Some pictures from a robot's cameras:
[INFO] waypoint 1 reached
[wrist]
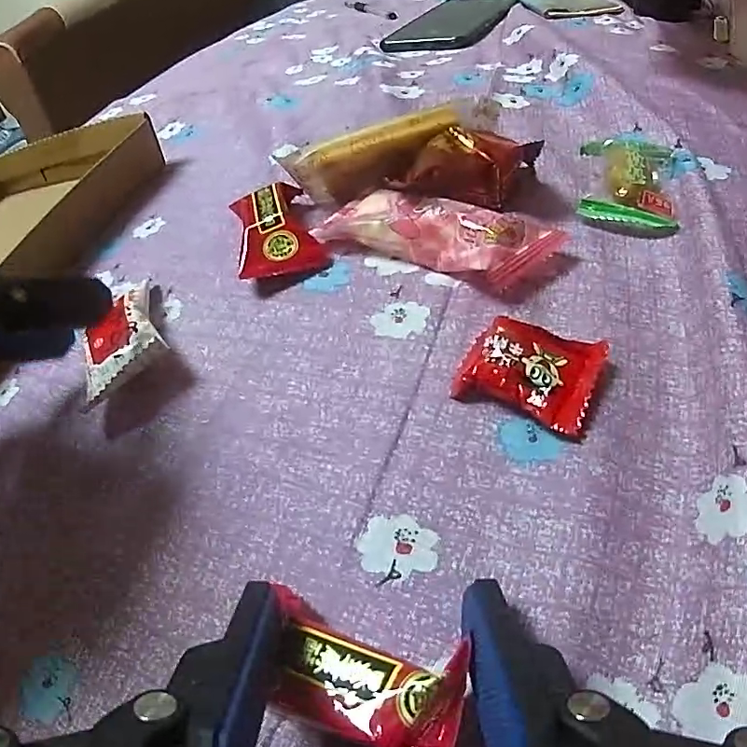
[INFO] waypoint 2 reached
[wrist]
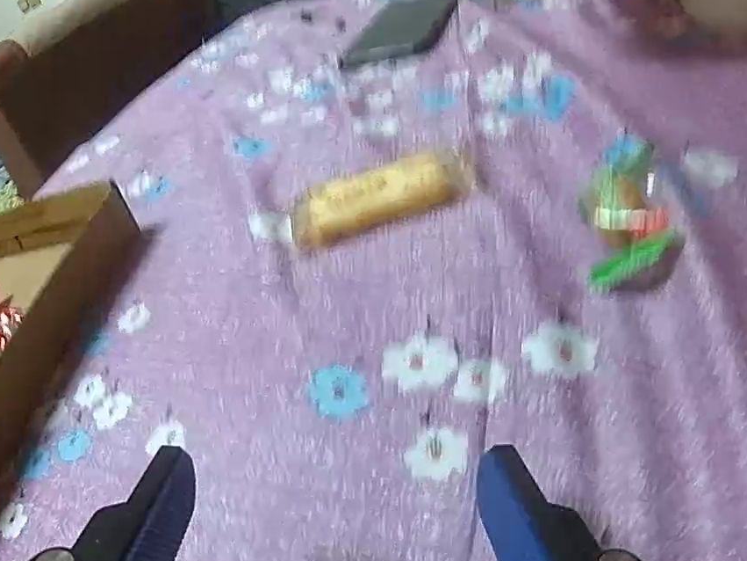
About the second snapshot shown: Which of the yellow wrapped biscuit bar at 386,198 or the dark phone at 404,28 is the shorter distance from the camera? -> the yellow wrapped biscuit bar
